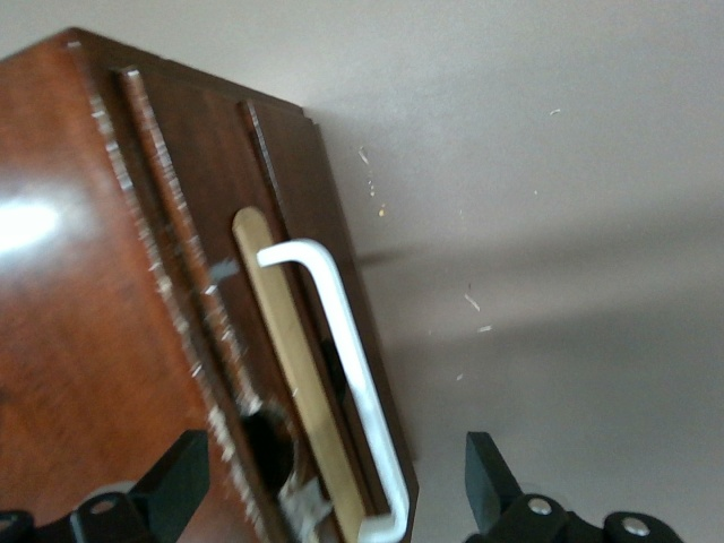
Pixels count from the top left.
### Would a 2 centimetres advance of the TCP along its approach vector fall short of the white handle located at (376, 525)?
Yes.

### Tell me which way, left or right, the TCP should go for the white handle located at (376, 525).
Right.

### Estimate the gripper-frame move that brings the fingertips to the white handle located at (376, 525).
Right by 1.6 centimetres, down by 6.8 centimetres and forward by 4.9 centimetres.

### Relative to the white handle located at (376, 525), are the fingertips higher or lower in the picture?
Higher.

